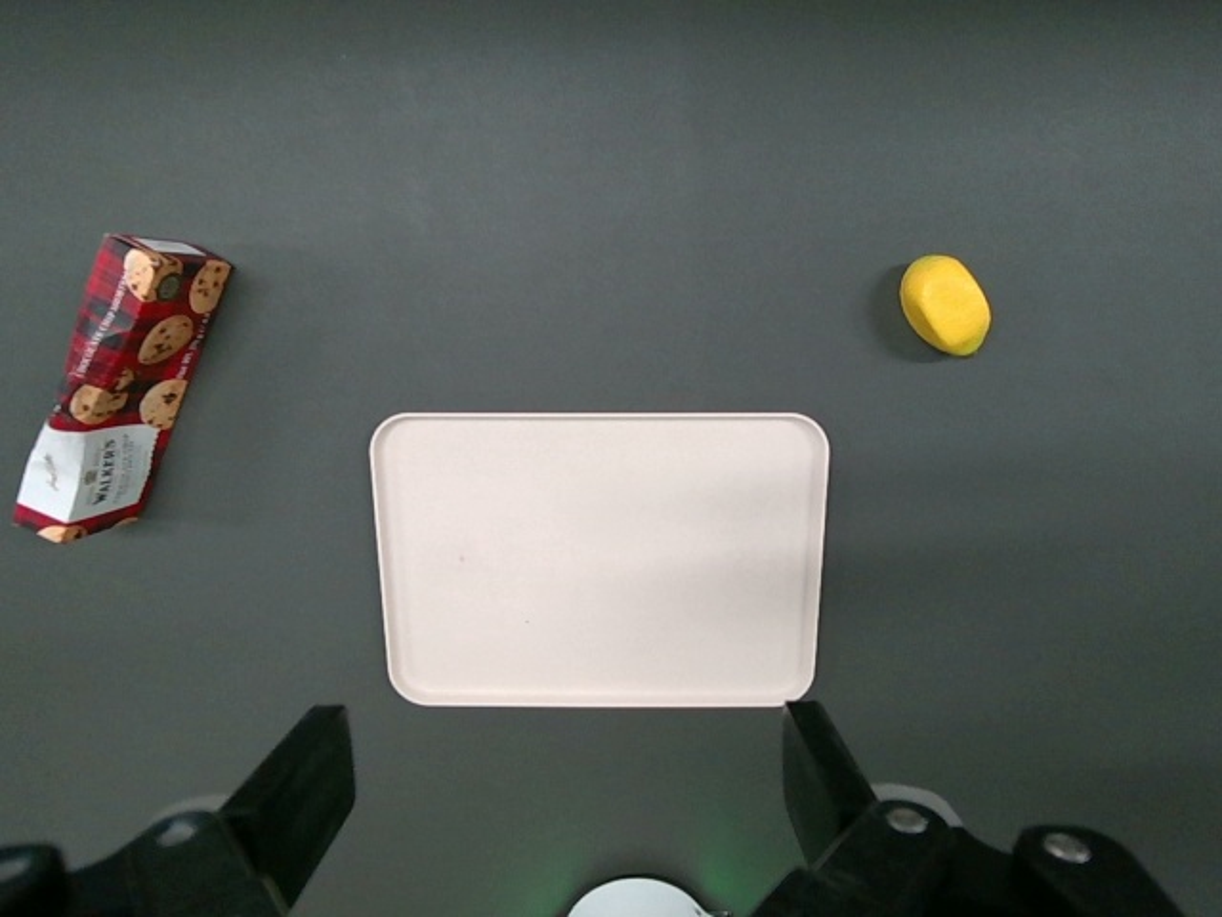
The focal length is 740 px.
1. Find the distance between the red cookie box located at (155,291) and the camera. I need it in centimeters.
51.3 cm
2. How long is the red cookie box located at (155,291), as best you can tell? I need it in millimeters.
237 mm
